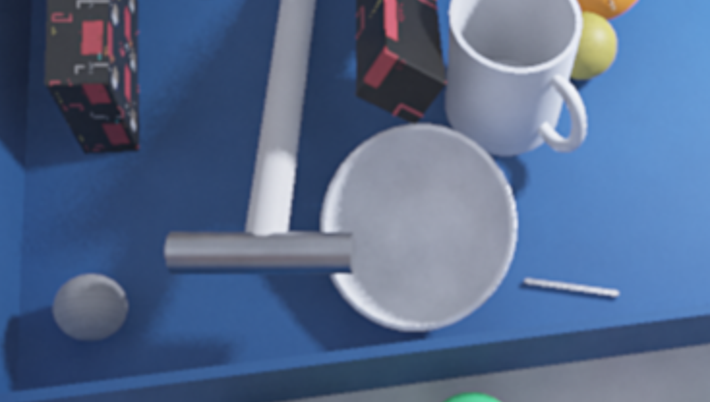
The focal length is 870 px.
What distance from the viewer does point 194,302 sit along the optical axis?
628 millimetres

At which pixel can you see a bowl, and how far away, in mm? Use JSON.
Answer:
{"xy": [422, 227], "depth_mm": 620}

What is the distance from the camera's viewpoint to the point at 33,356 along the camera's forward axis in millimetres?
618

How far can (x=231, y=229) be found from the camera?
65.1cm

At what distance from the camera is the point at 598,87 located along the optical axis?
27.08 inches

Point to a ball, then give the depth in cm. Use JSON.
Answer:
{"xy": [592, 47], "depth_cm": 65.1}

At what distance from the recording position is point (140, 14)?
74.0 centimetres

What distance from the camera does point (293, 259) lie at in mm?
553

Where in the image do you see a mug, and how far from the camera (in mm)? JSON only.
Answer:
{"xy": [513, 35], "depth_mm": 671}

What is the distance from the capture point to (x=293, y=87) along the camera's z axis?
0.64 metres

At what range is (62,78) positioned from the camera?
1.995 ft
